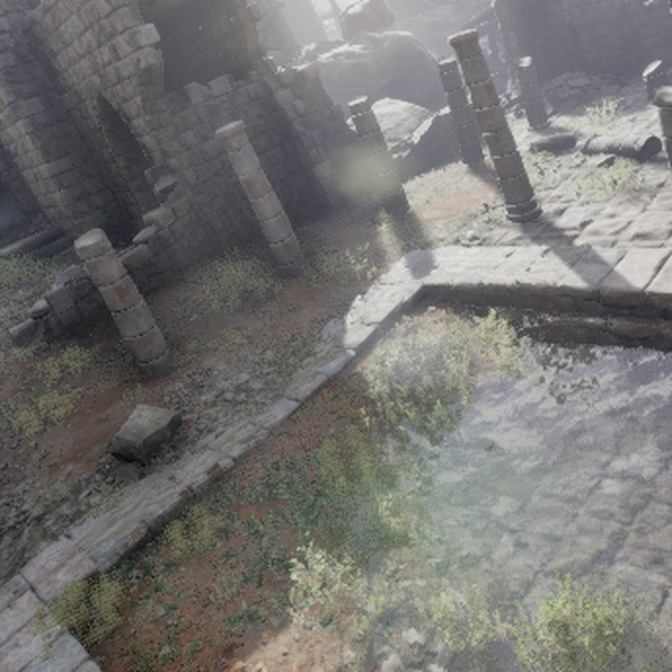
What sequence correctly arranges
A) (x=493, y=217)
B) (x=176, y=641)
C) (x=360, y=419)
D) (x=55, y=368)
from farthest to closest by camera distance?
(x=493, y=217)
(x=55, y=368)
(x=360, y=419)
(x=176, y=641)

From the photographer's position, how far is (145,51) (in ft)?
39.8

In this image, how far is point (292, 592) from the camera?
6.90 meters

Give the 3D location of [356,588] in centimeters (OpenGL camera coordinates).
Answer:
(24, -248, -671)

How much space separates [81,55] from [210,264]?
582cm

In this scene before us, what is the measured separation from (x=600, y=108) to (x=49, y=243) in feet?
54.9

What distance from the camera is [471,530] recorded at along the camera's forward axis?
6.83 metres

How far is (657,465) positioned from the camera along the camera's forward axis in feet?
21.3

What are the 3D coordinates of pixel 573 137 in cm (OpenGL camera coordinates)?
(638, 534, -1570)

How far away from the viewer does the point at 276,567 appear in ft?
23.8

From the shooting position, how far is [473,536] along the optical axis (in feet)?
22.1

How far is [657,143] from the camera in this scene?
505 inches

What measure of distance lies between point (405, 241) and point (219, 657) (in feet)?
28.9

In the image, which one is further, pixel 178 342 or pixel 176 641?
pixel 178 342

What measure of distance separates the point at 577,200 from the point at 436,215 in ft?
10.6

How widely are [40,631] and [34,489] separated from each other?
286 centimetres

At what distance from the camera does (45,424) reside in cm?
1100

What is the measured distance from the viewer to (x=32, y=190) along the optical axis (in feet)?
64.0

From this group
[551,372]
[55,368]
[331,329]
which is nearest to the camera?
[551,372]

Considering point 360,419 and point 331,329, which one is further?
point 331,329

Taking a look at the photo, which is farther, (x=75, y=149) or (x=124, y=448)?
(x=75, y=149)

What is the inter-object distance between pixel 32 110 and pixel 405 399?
1357 cm

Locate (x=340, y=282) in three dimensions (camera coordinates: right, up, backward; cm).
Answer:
(13, 113, -1236)
